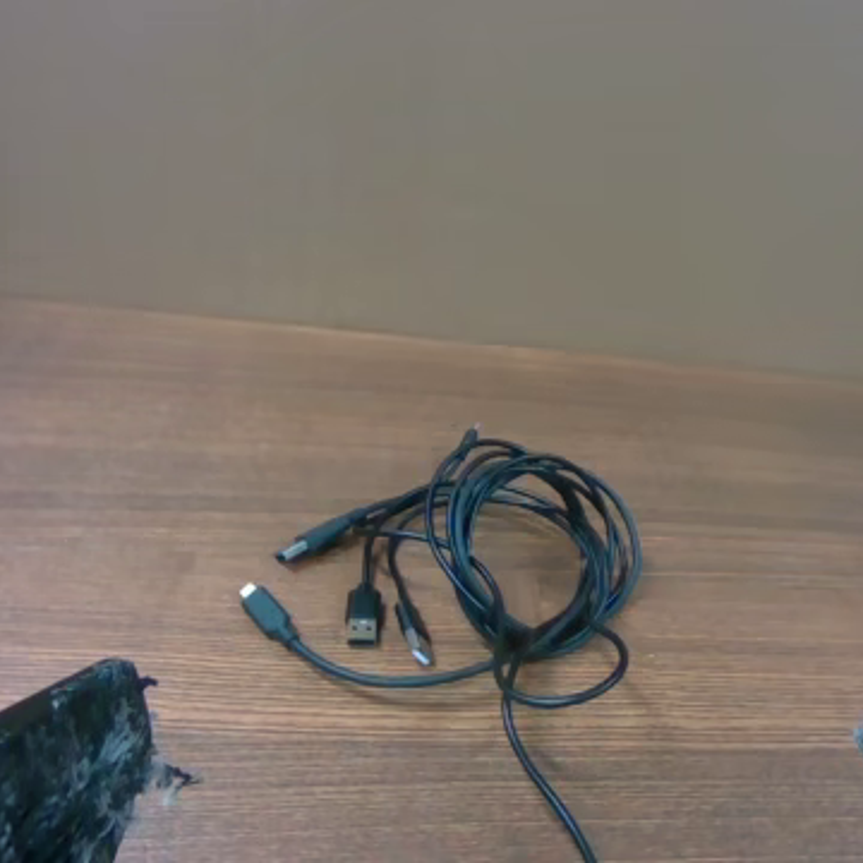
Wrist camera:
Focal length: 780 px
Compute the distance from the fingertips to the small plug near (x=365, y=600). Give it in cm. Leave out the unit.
26.1
